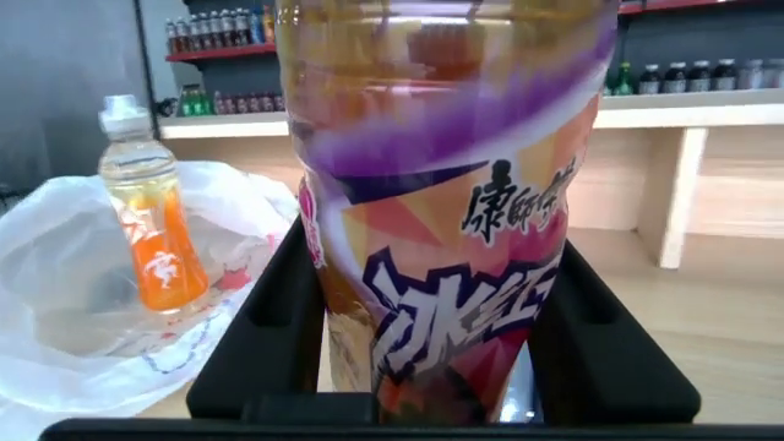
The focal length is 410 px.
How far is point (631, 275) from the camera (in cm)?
44.2
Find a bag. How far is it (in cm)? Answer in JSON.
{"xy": [99, 355], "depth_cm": 38.9}
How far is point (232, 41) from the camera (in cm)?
195.0
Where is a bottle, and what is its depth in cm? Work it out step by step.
Location: (137, 167)
Edges: (114, 96), (183, 308)
Span in the image = sqrt((183 - 114)^2 + (308 - 96)^2) = 223 px
Physical span ≈ 22.3 cm
Distance from the camera = focal length * physical span / span in the image = 410 * 22.3 / 223 = 41.0 cm
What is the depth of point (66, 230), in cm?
42.7
